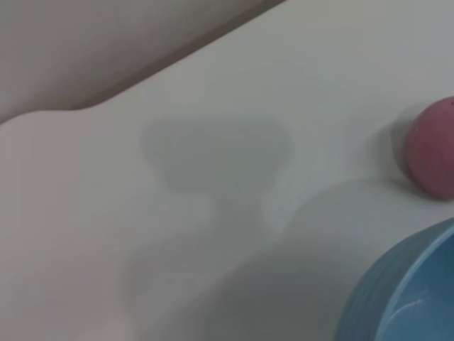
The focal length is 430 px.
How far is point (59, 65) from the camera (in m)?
0.302
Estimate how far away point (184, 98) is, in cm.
31.8
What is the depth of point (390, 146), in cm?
29.8
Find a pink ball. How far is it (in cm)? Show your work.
Pixel: (431, 147)
Endpoints: (428, 106), (428, 192)
Apparent size = 192 − 106 = 86 px
Physical size ≈ 5.3 cm
Depth = focal length × physical size ÷ apparent size = 430 × 5.3 ÷ 86 = 26.5 cm
